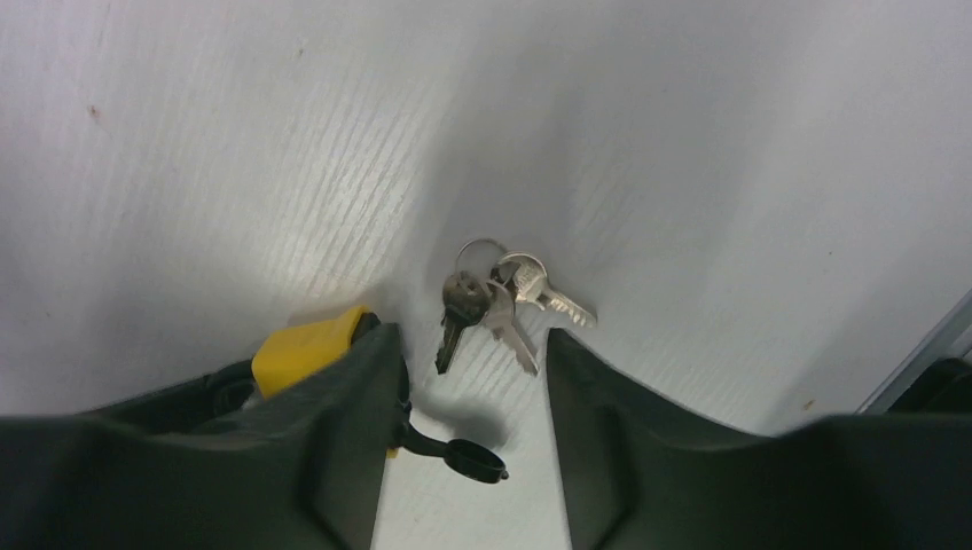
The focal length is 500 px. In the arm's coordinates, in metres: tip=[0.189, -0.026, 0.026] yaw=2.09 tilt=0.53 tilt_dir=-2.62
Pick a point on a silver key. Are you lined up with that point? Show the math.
Silver key: pixel (501, 323)
Spot straight below the gripper: (473, 305)
Gap right in the picture: about 0.009 m
Gap up in the picture: about -0.008 m
Picture right, in the arm's axes = (cos(yaw), sin(yaw)) = (cos(2.09), sin(2.09)) = (-0.496, 0.868)
Picture up, in the arm's axes = (-sin(yaw), cos(yaw)) = (-0.868, -0.496)
Move = gap right * picture right + gap up * picture up = 0.009 * (-0.496, 0.868) + (-0.008) * (-0.868, -0.496) = (0.002, 0.012) m
Target = tip + move = (0.189, -0.026) + (0.002, 0.012) = (0.191, -0.014) m
Length of the move = sqrt(0.002^2 + 0.012^2) = 0.012 m
Lined up (within 0.02 m)? 0.012 < 0.02, so yes
